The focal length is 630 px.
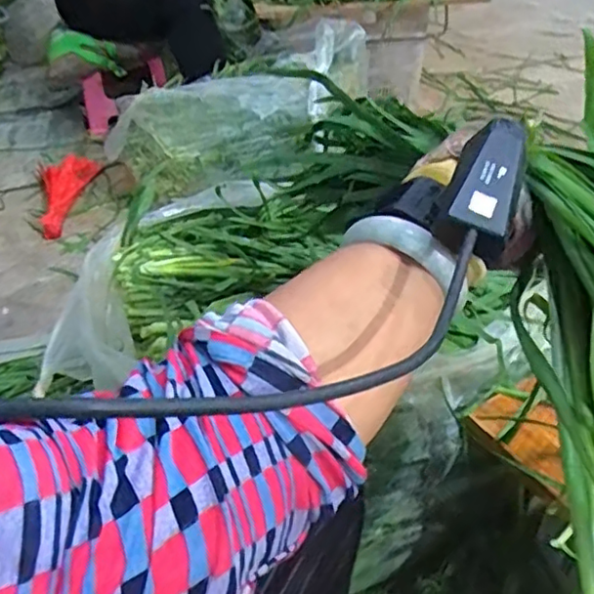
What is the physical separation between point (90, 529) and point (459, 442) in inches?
19.67

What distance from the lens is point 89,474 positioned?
190 mm

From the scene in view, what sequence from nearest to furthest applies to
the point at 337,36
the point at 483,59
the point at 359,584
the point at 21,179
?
the point at 359,584
the point at 337,36
the point at 21,179
the point at 483,59

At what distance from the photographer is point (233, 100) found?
4.069 feet

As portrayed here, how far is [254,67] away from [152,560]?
142.2 centimetres

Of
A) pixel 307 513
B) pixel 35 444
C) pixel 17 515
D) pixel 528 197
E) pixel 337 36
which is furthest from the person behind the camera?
pixel 337 36

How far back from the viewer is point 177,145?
128.0cm

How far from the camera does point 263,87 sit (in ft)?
4.04

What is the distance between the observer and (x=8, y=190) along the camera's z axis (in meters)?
1.62

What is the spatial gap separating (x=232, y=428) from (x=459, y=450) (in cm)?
46.1

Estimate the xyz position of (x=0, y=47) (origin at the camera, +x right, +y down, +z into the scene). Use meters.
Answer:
(-0.975, -0.821, 2.056)

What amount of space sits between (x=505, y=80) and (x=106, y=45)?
1285 millimetres

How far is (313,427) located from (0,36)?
222.4 centimetres

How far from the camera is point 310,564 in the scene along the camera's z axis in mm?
396

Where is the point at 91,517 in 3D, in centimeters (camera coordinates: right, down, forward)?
(-6.1, 6.5, 18.6)

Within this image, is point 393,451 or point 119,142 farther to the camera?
point 119,142

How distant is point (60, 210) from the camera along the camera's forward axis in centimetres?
148.1

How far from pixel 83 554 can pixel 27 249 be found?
136.6cm

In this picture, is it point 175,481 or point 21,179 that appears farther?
point 21,179

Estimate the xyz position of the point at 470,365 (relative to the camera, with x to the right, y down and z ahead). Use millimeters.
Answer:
(166, 66, 598)

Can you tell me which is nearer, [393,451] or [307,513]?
[307,513]

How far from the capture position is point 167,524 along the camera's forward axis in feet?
0.66

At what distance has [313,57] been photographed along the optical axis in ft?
4.29
